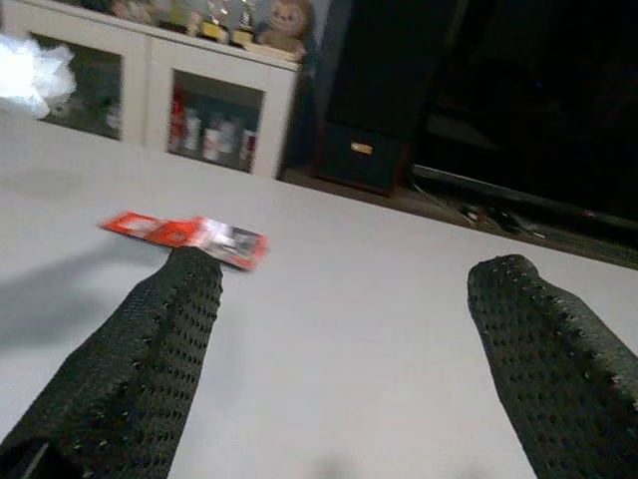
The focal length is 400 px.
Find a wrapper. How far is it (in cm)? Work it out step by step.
Position in the image: (185, 231)
Opposite edges: (121, 213), (263, 255)
Apparent span = sqrt((263 - 121)**2 + (255 - 213)**2) = 148 px
True span ~ 14.9 cm
Depth = focal length * true span / apparent span = 400 * 14.9 / 148 = 40.3 cm
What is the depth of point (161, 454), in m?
0.07
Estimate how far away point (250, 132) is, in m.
1.07
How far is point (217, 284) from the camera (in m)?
0.10
